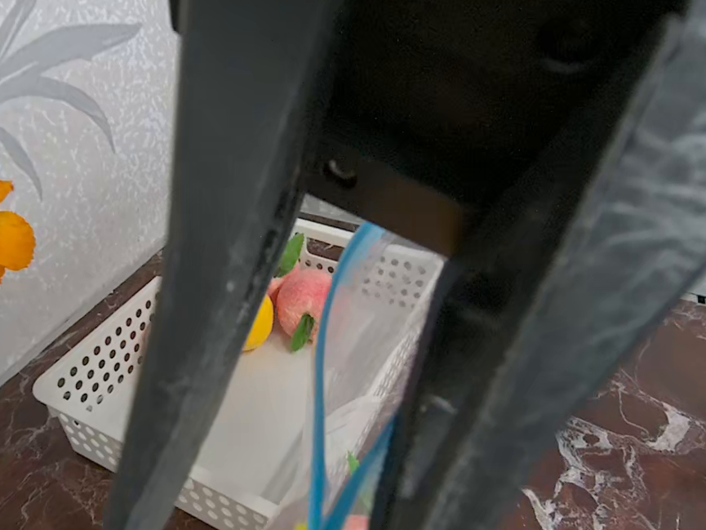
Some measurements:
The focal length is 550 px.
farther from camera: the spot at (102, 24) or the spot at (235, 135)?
The spot at (102, 24) is the more distant one.
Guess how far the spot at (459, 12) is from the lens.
7.9 cm, roughly.
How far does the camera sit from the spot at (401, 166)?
Around 10.7 cm.
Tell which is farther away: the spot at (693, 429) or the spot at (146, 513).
I think the spot at (693, 429).
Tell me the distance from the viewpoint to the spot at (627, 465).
50.2 cm or so.
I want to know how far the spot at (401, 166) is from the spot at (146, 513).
Straight line: 7.2 cm.
